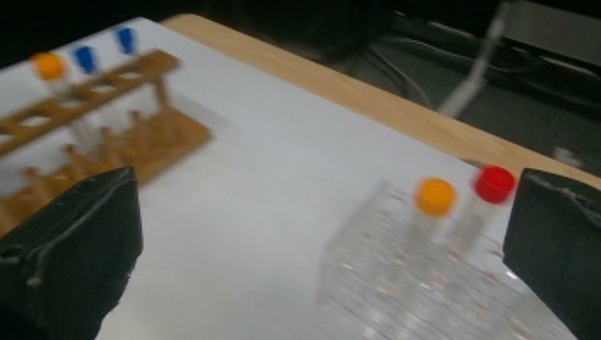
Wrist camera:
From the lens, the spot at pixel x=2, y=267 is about 5 centimeters away.
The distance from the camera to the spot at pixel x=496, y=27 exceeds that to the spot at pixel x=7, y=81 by 101 centimeters.
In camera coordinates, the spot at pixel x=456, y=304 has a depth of 22 centimeters.
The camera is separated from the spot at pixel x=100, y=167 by 35 centimeters.
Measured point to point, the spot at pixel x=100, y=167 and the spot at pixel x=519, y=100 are 174 centimeters apart.
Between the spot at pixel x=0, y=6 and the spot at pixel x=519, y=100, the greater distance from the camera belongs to the spot at pixel x=519, y=100.
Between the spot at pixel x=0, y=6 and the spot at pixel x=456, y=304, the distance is 105 centimeters.
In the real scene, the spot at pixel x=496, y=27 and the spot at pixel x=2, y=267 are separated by 173 centimeters, point to point.
